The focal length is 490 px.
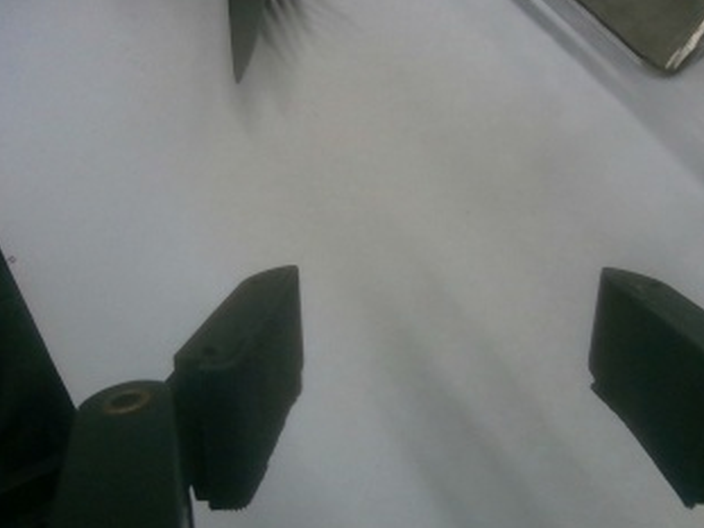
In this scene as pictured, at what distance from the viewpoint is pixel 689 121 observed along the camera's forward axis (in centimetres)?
19.8

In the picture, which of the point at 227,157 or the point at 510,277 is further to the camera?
the point at 227,157

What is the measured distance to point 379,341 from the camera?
17.4cm

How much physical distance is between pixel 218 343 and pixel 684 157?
0.20m

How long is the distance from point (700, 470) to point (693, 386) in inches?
0.47

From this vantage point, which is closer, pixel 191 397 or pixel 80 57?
pixel 191 397

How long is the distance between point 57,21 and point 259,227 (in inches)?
5.72

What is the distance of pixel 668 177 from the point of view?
0.19 metres

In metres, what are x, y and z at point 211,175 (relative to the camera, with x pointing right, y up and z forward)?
(-0.055, 0.035, 0.203)

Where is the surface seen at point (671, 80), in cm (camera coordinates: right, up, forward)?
(14.3, 8.2, 20.6)

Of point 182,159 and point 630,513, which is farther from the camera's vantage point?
point 182,159

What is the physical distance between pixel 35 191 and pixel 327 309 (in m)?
0.13

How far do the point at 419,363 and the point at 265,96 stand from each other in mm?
131

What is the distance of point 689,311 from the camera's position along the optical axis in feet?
0.24

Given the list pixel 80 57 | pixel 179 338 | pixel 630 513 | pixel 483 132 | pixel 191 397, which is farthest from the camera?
pixel 80 57

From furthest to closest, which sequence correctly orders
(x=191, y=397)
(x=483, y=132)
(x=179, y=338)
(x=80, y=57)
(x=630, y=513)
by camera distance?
1. (x=80, y=57)
2. (x=483, y=132)
3. (x=179, y=338)
4. (x=630, y=513)
5. (x=191, y=397)

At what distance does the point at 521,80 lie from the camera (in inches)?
8.31

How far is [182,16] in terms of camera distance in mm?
235

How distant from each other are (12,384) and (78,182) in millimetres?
92

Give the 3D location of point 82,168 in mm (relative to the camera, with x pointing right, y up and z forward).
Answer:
(-107, 38, 209)

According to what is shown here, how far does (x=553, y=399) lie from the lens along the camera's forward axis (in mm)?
163

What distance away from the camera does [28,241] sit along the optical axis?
0.650ft

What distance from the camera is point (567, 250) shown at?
0.18 meters
